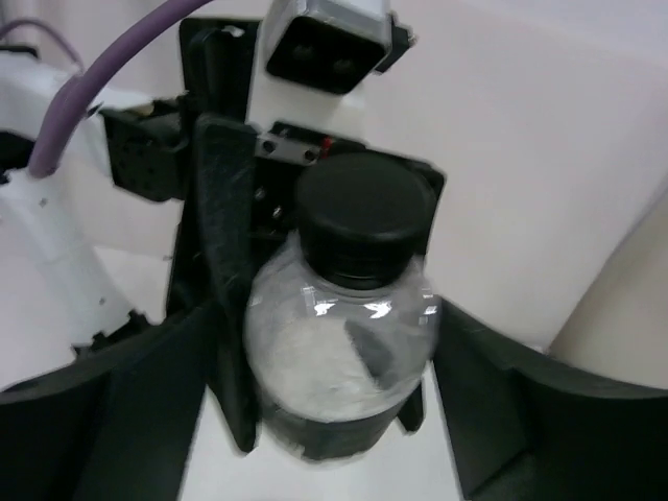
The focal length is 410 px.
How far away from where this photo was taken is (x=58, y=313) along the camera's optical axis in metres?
0.644

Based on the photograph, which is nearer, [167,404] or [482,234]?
[167,404]

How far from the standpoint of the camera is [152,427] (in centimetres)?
9.5

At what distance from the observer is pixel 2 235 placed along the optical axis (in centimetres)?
74.4

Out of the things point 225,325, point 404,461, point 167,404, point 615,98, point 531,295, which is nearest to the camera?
point 167,404

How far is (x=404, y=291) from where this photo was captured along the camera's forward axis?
0.345ft

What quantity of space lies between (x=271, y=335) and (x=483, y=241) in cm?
71.5

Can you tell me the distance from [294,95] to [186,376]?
0.132m

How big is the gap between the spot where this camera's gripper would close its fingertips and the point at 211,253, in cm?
4.7

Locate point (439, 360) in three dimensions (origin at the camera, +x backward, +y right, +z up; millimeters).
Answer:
(-130, 33, -34)

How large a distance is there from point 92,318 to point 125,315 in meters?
0.036

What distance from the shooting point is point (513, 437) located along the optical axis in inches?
3.01

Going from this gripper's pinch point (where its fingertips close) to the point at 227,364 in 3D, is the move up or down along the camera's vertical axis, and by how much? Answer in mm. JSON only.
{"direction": "down", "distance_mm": 22}

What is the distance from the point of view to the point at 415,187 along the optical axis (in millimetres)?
100

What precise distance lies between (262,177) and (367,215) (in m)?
0.115

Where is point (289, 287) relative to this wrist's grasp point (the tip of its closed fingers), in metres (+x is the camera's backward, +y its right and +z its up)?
(0.041, -0.007, 0.010)

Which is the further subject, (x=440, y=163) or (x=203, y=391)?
(x=440, y=163)

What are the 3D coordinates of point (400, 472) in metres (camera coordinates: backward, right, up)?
(-0.574, 0.090, -0.307)

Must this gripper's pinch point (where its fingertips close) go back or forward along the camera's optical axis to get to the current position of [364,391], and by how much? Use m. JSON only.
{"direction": "back", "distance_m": 0.036}

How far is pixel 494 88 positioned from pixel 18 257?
843 mm

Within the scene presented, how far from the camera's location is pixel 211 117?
15.6 cm

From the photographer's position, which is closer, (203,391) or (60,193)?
(203,391)

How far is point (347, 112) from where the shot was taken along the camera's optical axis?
0.199 m

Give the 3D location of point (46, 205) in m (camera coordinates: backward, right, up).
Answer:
(-0.412, -0.293, 0.049)

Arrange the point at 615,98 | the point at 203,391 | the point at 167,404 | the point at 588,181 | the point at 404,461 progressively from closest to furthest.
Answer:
the point at 167,404 < the point at 203,391 < the point at 404,461 < the point at 615,98 < the point at 588,181

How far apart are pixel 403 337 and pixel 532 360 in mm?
32

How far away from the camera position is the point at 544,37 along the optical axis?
1.898 ft
